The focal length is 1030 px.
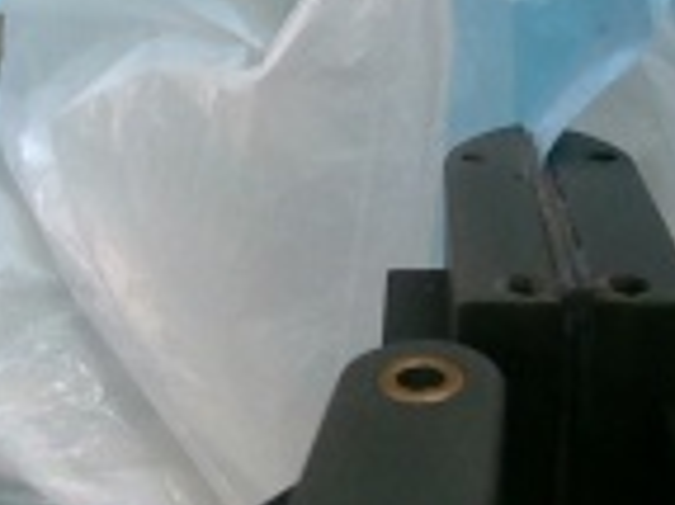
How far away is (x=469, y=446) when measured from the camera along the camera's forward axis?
2.54 inches

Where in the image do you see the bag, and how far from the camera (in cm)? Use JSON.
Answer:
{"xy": [158, 129], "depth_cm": 15.1}

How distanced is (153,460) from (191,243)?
0.103ft

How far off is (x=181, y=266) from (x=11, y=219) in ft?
0.117

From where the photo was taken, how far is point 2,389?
0.154 meters

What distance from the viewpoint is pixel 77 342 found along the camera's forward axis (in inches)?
6.18

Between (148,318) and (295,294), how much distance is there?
0.024 m

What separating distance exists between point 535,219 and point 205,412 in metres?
0.072

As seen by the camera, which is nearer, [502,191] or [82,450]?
[502,191]

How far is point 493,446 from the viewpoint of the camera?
0.212 feet

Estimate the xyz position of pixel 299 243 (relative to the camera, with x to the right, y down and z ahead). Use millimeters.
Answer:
(-5, -1, 139)

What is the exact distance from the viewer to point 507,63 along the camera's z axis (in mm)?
123

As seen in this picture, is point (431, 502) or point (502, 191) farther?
point (502, 191)

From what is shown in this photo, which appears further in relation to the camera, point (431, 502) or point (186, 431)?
point (186, 431)

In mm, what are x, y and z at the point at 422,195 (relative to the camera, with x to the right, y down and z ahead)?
(11, -7, 128)

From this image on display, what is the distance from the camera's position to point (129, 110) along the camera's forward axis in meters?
0.155

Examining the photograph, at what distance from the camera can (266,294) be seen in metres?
0.143

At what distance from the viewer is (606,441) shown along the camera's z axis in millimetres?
80
